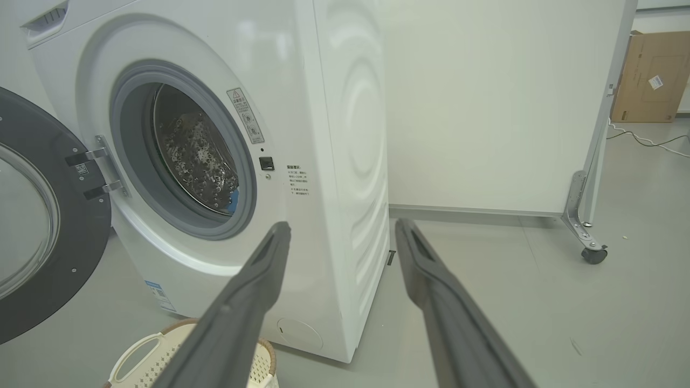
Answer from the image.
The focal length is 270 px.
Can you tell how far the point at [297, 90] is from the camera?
The point at [297, 90] sits about 332 mm away.
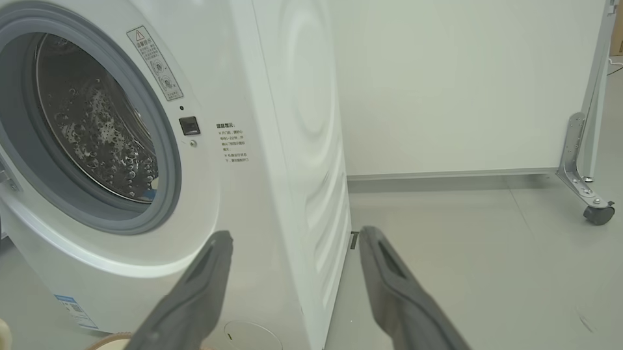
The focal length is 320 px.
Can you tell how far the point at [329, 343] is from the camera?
The point at [329, 343] sits about 611 mm away.
